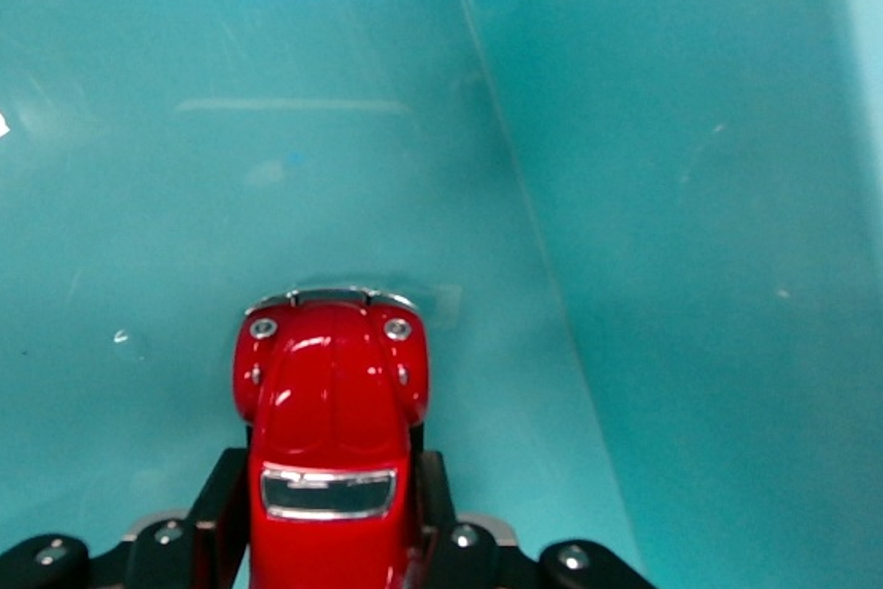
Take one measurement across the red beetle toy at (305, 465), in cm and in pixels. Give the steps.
Physical span ≈ 3.4 cm
Endpoints: (249, 465), (411, 465)
Span in the image = 411 - 249 = 162 px
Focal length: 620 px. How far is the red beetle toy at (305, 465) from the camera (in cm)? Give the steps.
Depth = focal length * physical span / span in the image = 620 * 3.4 / 162 = 13.0 cm
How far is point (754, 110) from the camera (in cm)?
7.8
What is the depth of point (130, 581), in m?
0.10
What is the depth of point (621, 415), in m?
0.15
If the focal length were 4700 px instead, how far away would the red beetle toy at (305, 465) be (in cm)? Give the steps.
Depth = focal length * physical span / span in the image = 4700 * 3.4 / 162 = 98.6 cm
